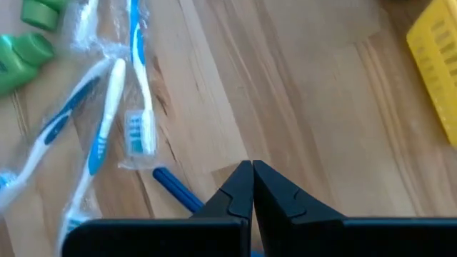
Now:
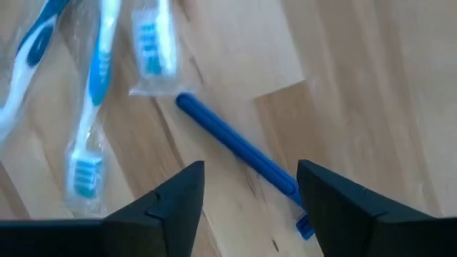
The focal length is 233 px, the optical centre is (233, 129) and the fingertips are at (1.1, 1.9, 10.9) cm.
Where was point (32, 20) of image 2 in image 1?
[54, 113]
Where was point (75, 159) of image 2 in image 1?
[68, 218]
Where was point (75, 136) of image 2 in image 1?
[72, 198]
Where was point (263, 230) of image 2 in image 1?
out of view
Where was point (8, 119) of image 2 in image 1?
[20, 183]
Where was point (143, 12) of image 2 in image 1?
[134, 111]
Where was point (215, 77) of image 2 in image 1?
[183, 156]
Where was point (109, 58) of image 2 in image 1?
[106, 141]
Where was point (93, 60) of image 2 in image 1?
[94, 143]
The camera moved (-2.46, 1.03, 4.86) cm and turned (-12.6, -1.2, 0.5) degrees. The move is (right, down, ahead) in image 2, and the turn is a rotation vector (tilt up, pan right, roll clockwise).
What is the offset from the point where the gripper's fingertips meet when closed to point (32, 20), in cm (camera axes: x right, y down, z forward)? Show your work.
In image 1: (54, 113)
Lens distortion: small
With the camera's turn undone = (54, 113) rotated by (12.6, 1.2, -0.5) degrees = (54, 62)
Parallax in y = 62 - 20 = 42 px
Pixels from centre = 62 - 129 = -67 px
Depth = (focal length · move down - pixels from centre · move ahead) / parallax = (233 · 1.03 - (-67) · 4.86) / 42 = (239.99 - (-325.62)) / 42 = 565.61 / 42 = 13.5 cm
Right of the camera ≈ -11.8 cm
Down from the camera ≈ -6.4 cm
From the fingertips = (right, down, depth) - fingertips = (-11.8, -6.4, 13.5) - (1.1, 1.9, 10.9) = (-12.9, -8.3, 2.6) cm
Between the fingers? no
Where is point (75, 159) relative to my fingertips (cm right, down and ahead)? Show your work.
In image 1: (68, 218)
Lens distortion: small
With the camera's turn undone = (68, 218) rotated by (12.6, 1.2, -0.5) degrees = (85, 163)
Parallax in x = 85 - 75 = 10 px
Pixels from centre = 85 - 233 = -148 px
Depth = (focal length · move right - pixels from centre · move ahead) / parallax = (233 · (-2.46) - (-148) · 4.86) / 10 = (-573.18 - (-719.28)) / 10 = 146.1 / 10 = 14.6 cm
Right of the camera = (x - centre x) · depth / focal length = (75 - 233) · 14.6 / 233 = -9.9 cm
Down from the camera = (y - centre y) · depth / focal length = (159 - 129) · 14.6 / 233 = 1.9 cm
From the fingertips = (right, down, depth) - fingertips = (-9.9, 1.9, 14.6) - (1.1, 1.9, 10.9) = (-11.0, 0.0, 3.7) cm
Between the fingers? no
